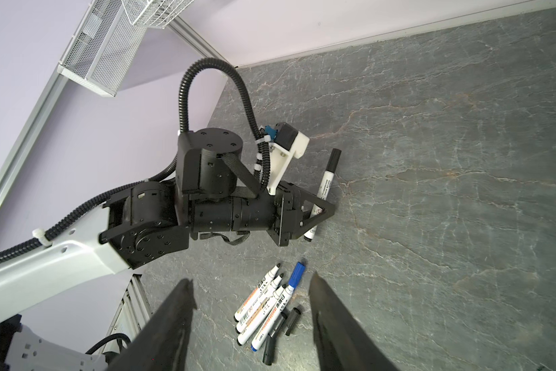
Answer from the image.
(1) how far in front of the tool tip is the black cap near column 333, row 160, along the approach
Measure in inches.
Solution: 11 inches.
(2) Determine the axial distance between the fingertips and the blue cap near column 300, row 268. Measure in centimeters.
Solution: 18 centimeters.
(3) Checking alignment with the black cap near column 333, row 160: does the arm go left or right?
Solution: Right.
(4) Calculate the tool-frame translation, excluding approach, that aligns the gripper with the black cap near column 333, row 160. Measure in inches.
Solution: Right by 5 inches, down by 3 inches.
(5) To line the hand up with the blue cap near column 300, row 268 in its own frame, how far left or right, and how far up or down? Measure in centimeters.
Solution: Right by 8 centimeters, down by 20 centimeters.
